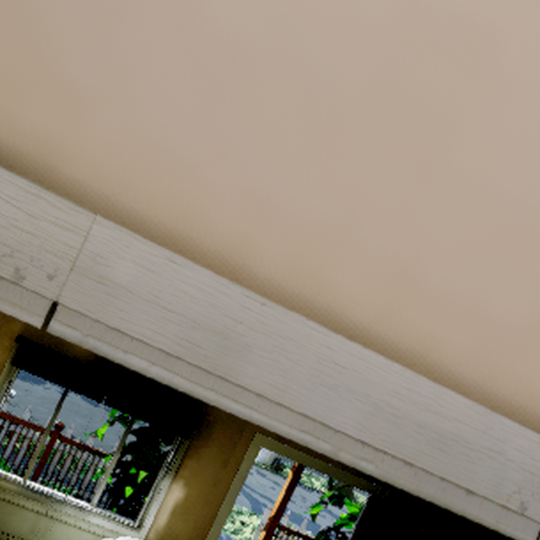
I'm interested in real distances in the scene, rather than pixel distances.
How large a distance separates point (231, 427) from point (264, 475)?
15.1 meters

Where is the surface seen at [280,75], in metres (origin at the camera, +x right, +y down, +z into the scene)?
(0.01, -0.31, 1.00)

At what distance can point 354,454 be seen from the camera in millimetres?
991

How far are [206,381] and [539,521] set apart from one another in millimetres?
708

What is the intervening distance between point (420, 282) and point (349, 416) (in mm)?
274

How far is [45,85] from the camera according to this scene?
0.89 meters

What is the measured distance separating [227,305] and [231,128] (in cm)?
29

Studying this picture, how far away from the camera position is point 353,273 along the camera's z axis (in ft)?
3.34

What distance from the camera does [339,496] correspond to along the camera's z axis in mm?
7338

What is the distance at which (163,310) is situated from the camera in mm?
908

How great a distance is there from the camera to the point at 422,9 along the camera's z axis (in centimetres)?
107

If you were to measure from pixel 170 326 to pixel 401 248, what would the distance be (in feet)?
1.42

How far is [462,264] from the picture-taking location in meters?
1.08

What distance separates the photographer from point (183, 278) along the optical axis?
0.92 m

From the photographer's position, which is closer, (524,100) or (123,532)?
(524,100)

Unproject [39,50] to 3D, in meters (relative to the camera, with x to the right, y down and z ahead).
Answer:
(-0.36, -0.33, 0.89)

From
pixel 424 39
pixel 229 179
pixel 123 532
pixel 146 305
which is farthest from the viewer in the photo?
pixel 123 532

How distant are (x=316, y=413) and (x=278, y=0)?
0.69 m

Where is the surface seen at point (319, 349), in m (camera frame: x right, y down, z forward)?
(0.08, 0.14, 0.98)

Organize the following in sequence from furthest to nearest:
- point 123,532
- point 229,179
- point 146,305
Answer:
point 123,532
point 229,179
point 146,305

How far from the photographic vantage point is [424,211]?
1059 mm

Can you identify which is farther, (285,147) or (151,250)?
(285,147)

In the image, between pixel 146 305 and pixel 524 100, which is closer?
pixel 146 305
